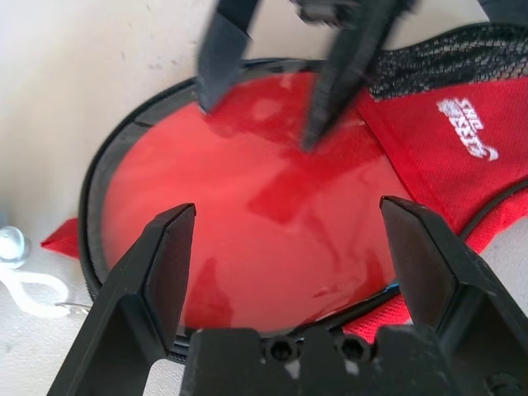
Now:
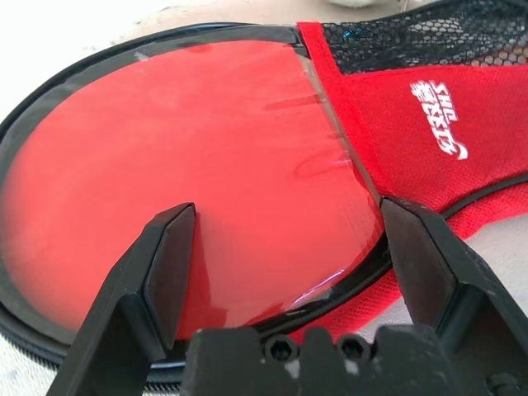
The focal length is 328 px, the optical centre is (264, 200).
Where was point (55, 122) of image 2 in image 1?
[137, 147]
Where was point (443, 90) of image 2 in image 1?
[467, 104]
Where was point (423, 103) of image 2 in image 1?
[450, 117]
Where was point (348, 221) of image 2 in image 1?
hidden
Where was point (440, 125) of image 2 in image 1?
[468, 134]
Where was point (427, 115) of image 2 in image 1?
[455, 127]
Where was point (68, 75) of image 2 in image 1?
[141, 106]
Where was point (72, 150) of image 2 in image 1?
[154, 170]
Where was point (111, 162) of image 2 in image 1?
[188, 179]
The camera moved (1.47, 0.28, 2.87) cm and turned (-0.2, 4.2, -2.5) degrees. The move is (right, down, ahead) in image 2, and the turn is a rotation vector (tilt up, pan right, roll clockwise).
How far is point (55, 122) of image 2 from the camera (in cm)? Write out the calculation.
Match in image 1: (137, 147)
Lens distortion: small
Without the rotation = (137, 147) rotated by (0.2, -4.2, 2.5) degrees = (111, 138)
Parallax in x = 111 − 55 = 56 px
Pixels from centre = 111 − 264 = -153 px
Depth = (focal length × move right − pixels from centre × move ahead) ÷ parallax = (328 × 1.47 − (-153) × 2.87) ÷ 56 = (482.16 − (-439.11)) ÷ 56 = 921.27 ÷ 56 = 16.5 cm
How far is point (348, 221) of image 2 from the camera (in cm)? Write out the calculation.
Match in image 1: hidden, so can't triangulate
Depth ≈ 12.4 cm
